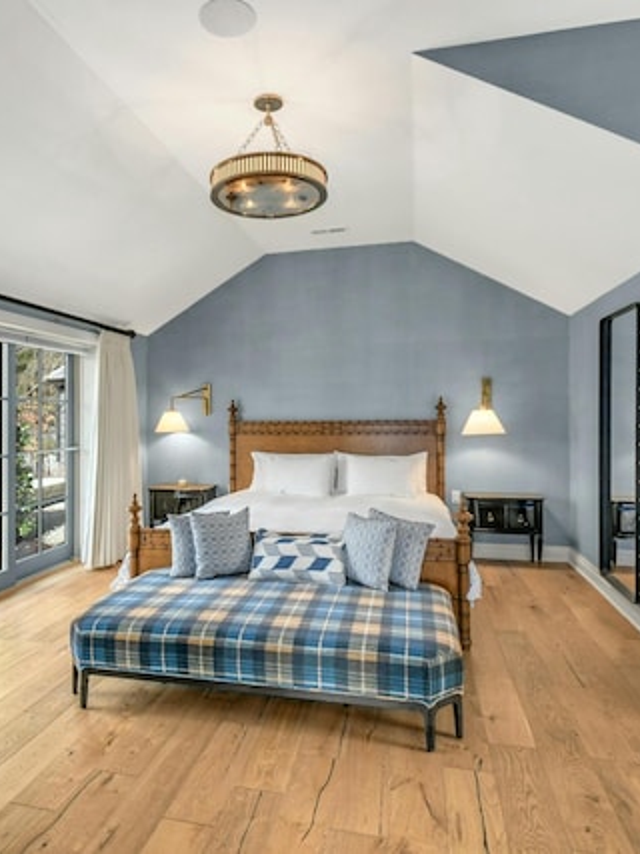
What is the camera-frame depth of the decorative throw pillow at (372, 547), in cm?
313.3
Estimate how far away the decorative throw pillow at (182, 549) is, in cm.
334.0
